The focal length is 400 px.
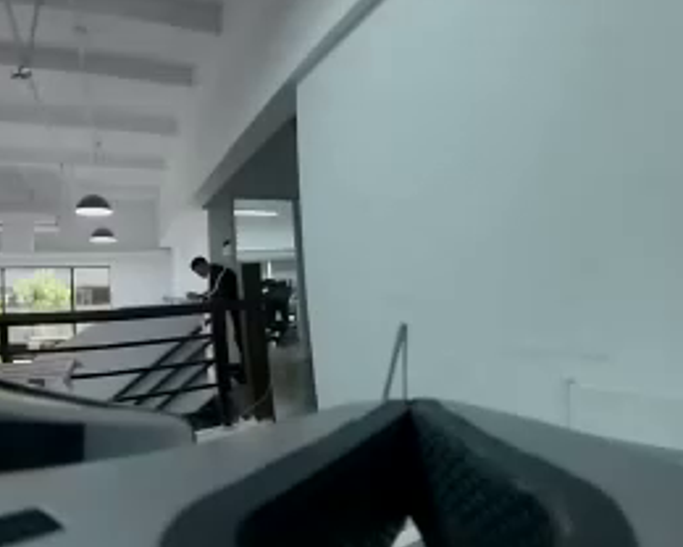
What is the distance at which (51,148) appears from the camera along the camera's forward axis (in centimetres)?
522.4

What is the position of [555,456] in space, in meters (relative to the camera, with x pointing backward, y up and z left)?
(-0.075, -0.041, -0.043)

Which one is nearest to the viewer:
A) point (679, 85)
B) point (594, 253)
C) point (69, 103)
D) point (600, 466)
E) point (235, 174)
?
point (600, 466)

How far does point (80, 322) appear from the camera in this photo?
7.606ft

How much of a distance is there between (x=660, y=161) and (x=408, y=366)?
0.926 metres

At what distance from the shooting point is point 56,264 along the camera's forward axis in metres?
6.122

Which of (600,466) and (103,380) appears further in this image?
(103,380)

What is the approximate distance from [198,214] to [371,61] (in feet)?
14.110

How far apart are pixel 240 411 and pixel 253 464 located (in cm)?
314.9

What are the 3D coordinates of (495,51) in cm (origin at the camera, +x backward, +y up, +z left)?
(-82.3, 54.3, -36.9)

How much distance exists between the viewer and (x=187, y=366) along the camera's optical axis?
290.4cm

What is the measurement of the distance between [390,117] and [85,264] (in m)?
6.574

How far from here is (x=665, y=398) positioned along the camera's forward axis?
0.554 meters

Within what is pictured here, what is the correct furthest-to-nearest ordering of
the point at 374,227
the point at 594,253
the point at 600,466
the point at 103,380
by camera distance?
the point at 103,380 > the point at 374,227 > the point at 594,253 > the point at 600,466

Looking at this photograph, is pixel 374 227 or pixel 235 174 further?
pixel 235 174

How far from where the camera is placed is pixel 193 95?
4.356 metres

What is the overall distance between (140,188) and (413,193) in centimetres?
630.9

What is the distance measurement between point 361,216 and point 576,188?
2.720 feet

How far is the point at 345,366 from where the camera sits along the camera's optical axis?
5.260 ft

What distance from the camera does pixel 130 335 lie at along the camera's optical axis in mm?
2612

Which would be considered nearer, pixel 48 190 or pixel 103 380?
pixel 103 380

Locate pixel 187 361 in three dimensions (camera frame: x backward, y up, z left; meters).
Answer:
(-2.885, -0.646, 1.107)

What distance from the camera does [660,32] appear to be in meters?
0.483
